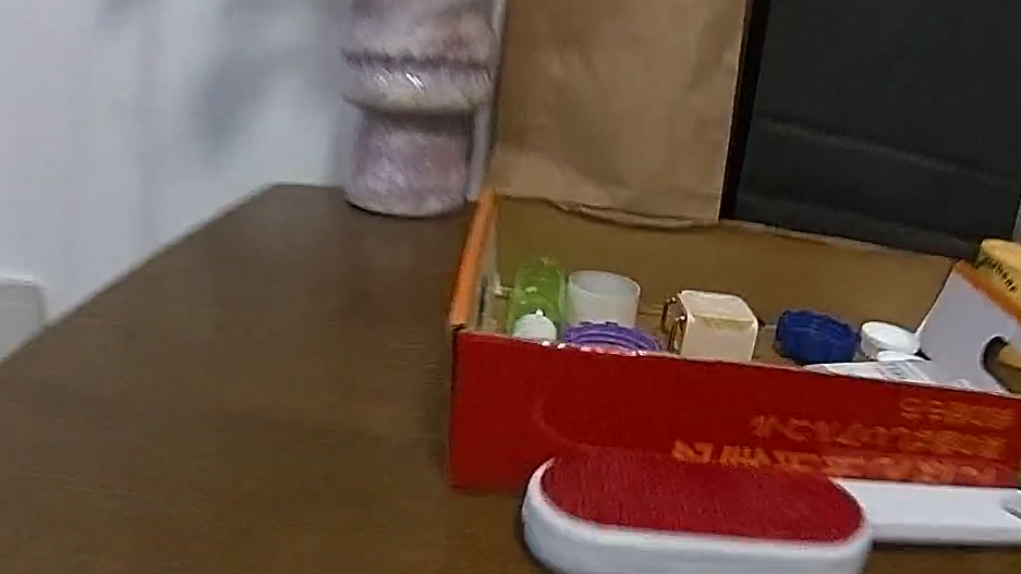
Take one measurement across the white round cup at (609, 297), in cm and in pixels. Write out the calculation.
True size ≈ 4.5 cm
Endpoints: (565, 296), (639, 299)
Size in pixels = √((639 - 565)² + (299 - 296)²) = 74 px
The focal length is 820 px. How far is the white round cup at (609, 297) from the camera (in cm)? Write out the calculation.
Depth = focal length · true size / size in pixels = 820 · 4.5 / 74 = 49.9 cm
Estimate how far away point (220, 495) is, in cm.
30.5
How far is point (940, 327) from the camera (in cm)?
52.8
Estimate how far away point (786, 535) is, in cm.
28.7
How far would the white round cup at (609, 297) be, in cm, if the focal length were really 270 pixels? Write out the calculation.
Depth = focal length · true size / size in pixels = 270 · 4.5 / 74 = 16.4 cm
